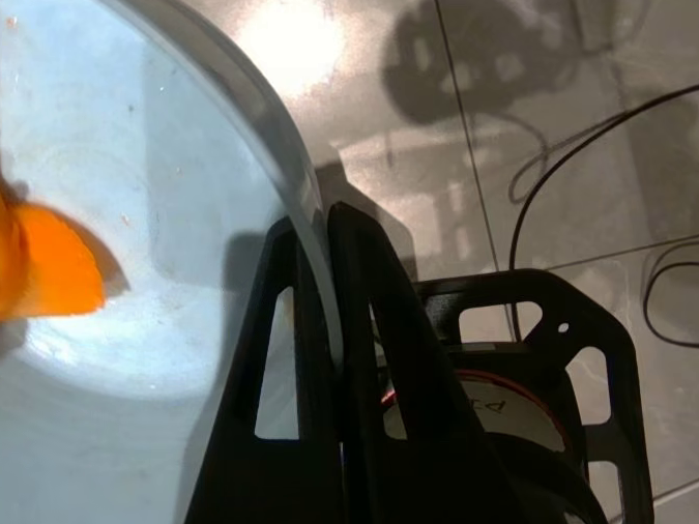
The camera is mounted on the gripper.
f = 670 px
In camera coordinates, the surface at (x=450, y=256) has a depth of 85.0 centimetres.
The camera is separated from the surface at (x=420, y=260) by 85.3 centimetres.
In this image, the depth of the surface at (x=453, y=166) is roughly 81.1 centimetres.
